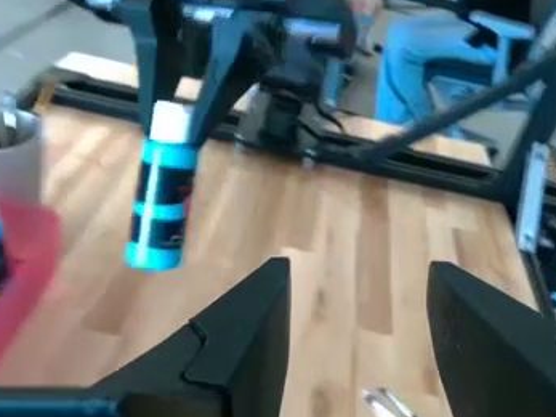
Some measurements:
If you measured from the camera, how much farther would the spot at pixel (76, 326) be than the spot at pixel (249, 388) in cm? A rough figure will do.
The additional distance from the camera to the spot at pixel (76, 326), beyond the spot at pixel (249, 388), is 43 cm.
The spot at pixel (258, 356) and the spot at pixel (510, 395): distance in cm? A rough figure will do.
The segment joining the spot at pixel (258, 356) and the spot at pixel (510, 395) has a length of 4 cm.
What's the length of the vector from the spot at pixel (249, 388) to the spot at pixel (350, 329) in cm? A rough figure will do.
The distance separating the spot at pixel (249, 388) and the spot at pixel (350, 329) is roughly 49 cm.
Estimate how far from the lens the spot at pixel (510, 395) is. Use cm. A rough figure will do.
The spot at pixel (510, 395) lies at roughly 7 cm from the camera.
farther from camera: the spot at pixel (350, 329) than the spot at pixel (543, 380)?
Yes.
